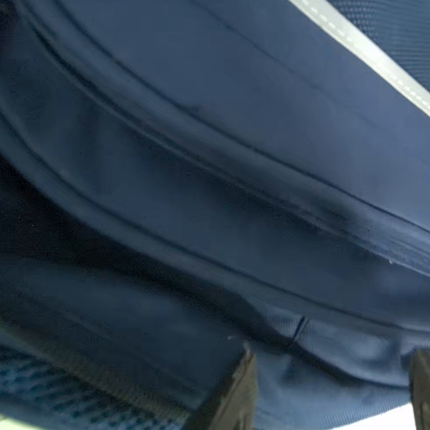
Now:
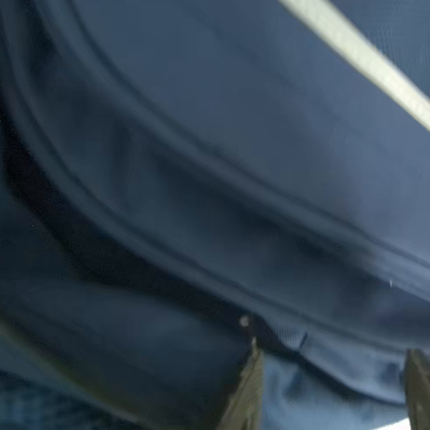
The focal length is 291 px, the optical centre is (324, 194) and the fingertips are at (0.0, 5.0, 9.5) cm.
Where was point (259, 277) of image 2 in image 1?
[250, 260]
